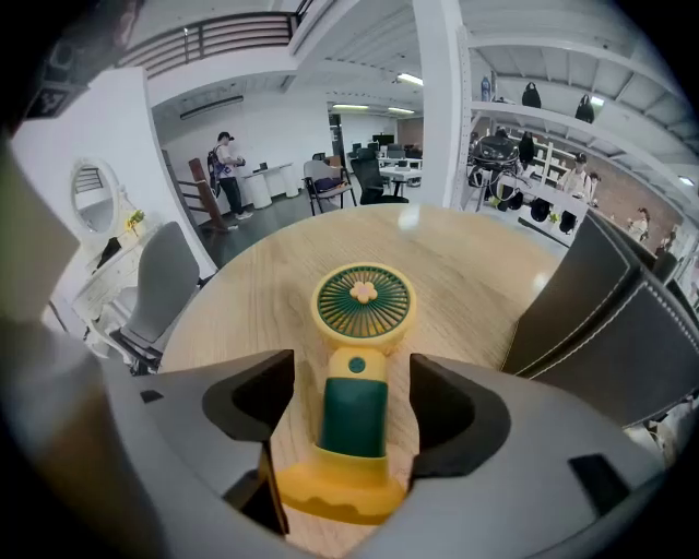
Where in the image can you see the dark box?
(611, 328)

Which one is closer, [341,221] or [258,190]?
[341,221]

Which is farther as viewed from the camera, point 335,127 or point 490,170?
point 335,127

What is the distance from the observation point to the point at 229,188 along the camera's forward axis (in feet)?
8.32

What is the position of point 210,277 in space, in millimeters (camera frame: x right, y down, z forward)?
(-1416, 24, 1380)

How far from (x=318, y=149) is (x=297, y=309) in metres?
4.78

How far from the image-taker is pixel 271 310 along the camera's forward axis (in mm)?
168

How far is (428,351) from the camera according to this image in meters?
0.12

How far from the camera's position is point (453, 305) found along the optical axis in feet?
0.49

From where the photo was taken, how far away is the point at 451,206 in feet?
3.60

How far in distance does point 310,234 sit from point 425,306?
0.756 feet

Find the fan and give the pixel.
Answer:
(360, 305)

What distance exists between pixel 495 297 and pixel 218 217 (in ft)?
11.53

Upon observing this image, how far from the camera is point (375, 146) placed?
4.72 meters

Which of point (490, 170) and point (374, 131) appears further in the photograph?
point (374, 131)

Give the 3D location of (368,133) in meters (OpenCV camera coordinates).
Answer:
(0.595, -4.804, 4.605)

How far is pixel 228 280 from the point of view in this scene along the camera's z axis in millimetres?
217

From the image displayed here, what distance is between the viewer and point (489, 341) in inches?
4.57

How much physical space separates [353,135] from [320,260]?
20.250 ft
